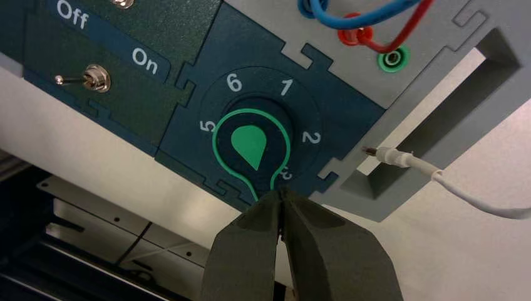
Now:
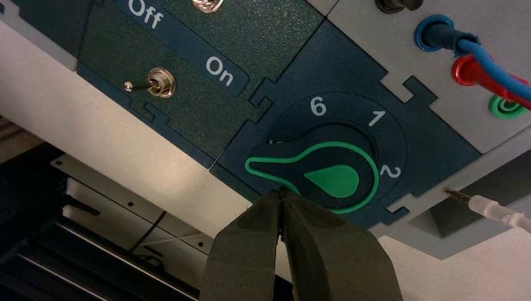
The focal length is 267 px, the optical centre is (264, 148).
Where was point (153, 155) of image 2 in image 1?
[123, 162]
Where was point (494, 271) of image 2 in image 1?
[461, 242]
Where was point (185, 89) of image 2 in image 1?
[118, 82]
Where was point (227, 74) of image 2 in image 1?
[152, 63]
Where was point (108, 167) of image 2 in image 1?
[83, 179]
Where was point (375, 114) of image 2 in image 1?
[284, 83]
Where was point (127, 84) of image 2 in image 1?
[57, 77]
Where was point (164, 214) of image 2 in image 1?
[150, 225]
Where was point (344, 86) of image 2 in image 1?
[252, 60]
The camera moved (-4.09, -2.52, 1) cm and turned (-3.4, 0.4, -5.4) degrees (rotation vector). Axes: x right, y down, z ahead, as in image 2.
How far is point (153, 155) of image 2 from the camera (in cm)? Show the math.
Match in image 1: (123, 162)
Lens distortion: small
Without the rotation = (123, 162) rotated by (3.4, -0.4, 5.4) degrees = (121, 133)
Parallax in x = 121 - 153 = -32 px
Pixels from centre = 121 - 264 = -143 px
Depth = (focal length * move right - pixels from centre * move ahead) / parallax = (267 * (-4.09) - (-143) * 1) / (-32) = (-1092.03 - (-143)) / (-32) = -949.03 / (-32) = 29.7 cm
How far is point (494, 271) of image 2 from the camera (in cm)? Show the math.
Match in image 1: (461, 242)
Lens distortion: small
Without the rotation = (461, 242) rotated by (3.4, -0.4, 5.4) degrees = (445, 242)
Parallax in x = 445 - 494 = -49 px
Pixels from centre = 445 - 264 = 181 px
Depth = (focal length * move right - pixels from centre * move ahead) / parallax = (267 * (-4.09) - 181 * 1) / (-49) = (-1092.03 - 181) / (-49) = -1273.03 / (-49) = 26.0 cm
